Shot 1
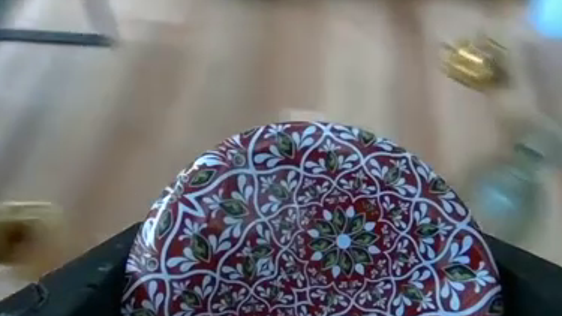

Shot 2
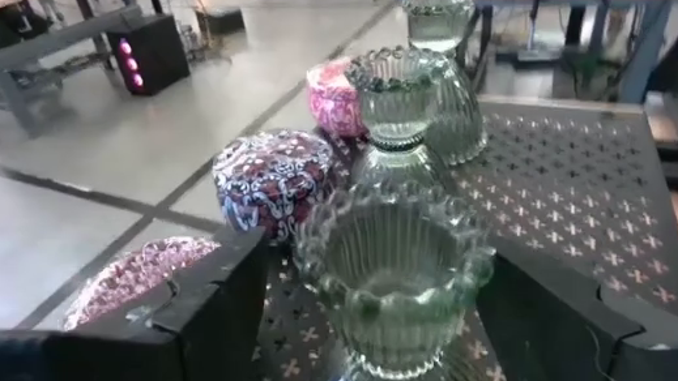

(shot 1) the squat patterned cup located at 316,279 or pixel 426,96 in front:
The squat patterned cup located at 316,279
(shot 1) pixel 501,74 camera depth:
18.2 inches
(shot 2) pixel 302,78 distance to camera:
118.1 inches
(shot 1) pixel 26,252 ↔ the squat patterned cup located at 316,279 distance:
6.3 inches
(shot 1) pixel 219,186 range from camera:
2.9 inches
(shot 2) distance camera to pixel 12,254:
70.6 inches
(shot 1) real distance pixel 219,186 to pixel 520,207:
14.2 inches
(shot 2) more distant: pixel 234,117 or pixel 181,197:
Pixel 234,117
